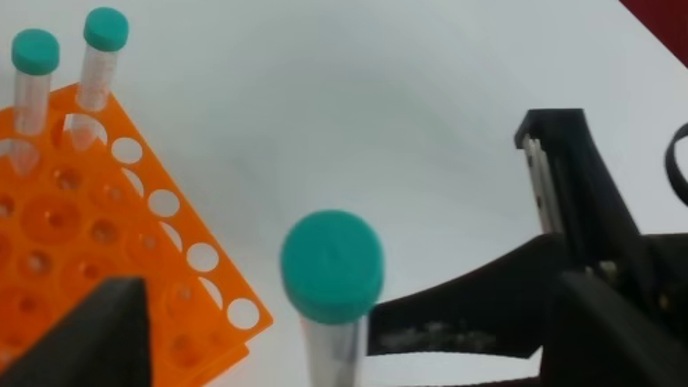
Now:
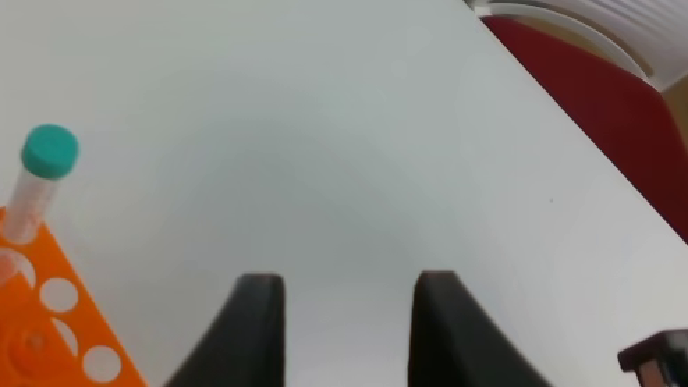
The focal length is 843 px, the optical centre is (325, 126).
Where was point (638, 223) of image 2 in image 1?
[683, 97]
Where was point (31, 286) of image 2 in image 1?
[104, 144]
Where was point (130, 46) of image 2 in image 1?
out of view
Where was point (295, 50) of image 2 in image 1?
out of view
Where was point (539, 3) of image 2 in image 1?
out of view
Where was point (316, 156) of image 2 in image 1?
[360, 43]
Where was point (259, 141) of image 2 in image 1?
[306, 31]
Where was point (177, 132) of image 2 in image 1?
[231, 26]
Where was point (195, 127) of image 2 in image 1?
[247, 21]
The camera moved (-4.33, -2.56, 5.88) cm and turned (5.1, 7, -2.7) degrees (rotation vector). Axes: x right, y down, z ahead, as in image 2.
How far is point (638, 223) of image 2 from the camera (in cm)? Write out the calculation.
Match in image 1: (683, 97)
Lens distortion: small
Corrected for the turn = (683, 97) rotated by (-5.1, -7, 2.7) degrees = (567, 186)
Disparity in x = 567 - 638 = -71 px
Pixels from centre = 567 - 325 = 242 px
Depth = (focal length · move right - pixels from centre · move ahead) / disparity = (843 · (-4.33) - 242 · 5.88) / (-71) = (-3650.19 - 1422.96) / (-71) = -5073.15 / (-71) = 71.5 cm
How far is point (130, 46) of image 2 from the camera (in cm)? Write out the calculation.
Match in image 1: out of view, so can't triangulate
Depth ≈ 54.2 cm
